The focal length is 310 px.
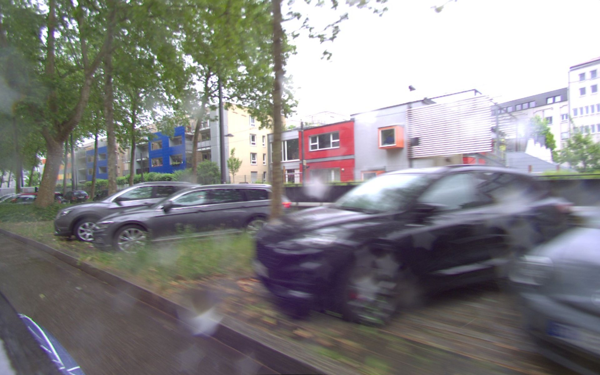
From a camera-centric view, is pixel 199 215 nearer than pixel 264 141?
Yes

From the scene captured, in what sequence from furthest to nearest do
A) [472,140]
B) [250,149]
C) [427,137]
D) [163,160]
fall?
[163,160] → [250,149] → [427,137] → [472,140]

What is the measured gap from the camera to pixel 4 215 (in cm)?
1531

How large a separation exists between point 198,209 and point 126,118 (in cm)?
2773

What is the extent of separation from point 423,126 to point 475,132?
377 centimetres

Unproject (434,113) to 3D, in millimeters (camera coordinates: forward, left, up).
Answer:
(24343, -10841, 5536)

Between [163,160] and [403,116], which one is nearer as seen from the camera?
[403,116]

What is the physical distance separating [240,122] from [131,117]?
18.3 metres

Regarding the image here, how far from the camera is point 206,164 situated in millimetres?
36839

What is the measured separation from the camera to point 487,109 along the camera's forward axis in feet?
71.6

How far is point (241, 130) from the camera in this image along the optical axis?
45151mm

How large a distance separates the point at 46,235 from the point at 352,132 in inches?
980

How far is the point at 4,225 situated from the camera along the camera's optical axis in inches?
526

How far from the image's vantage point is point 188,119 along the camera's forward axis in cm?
3281

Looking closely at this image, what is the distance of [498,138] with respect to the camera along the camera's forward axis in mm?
27339

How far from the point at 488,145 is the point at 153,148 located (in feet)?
169

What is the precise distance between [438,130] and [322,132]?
1133cm

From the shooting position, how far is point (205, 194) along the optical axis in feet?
23.8

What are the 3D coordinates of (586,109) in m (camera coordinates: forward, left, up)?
(60.67, -56.56, 14.52)

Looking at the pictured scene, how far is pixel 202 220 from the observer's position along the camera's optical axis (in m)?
7.11

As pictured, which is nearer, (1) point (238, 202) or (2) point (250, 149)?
(1) point (238, 202)

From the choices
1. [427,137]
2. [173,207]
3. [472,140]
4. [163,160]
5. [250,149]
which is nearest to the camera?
[173,207]

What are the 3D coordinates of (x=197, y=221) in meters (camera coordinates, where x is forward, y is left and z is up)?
(7.06, 2.22, -0.77)
